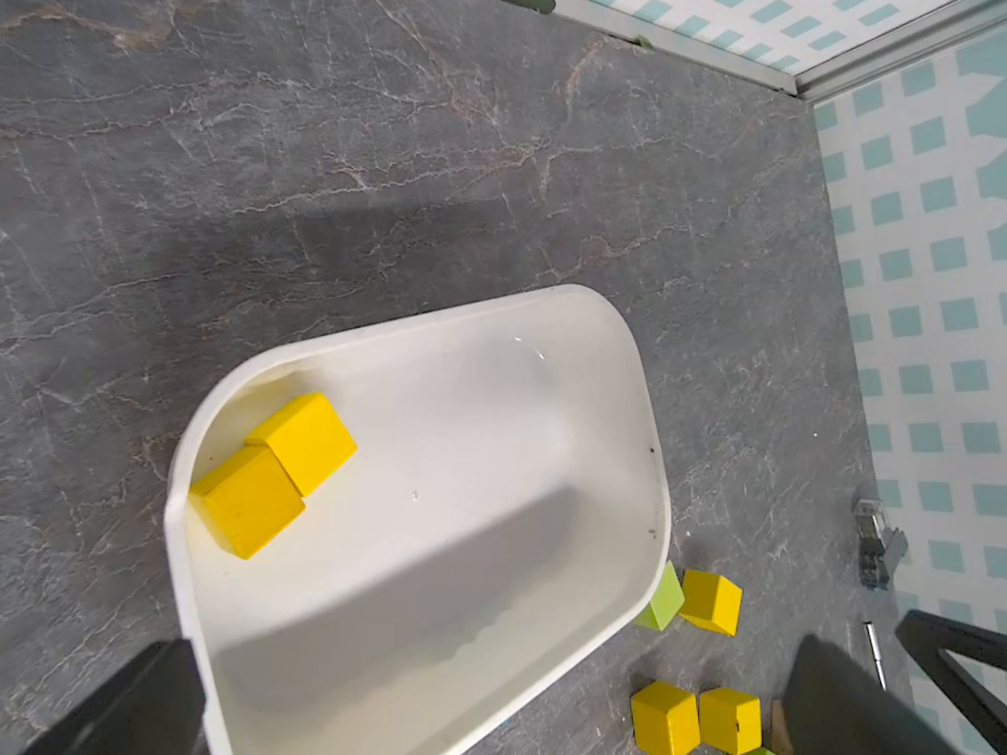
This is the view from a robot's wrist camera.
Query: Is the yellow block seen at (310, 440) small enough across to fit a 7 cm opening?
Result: Yep.
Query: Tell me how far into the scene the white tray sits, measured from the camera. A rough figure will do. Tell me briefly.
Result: The white tray is at a depth of 33 cm.
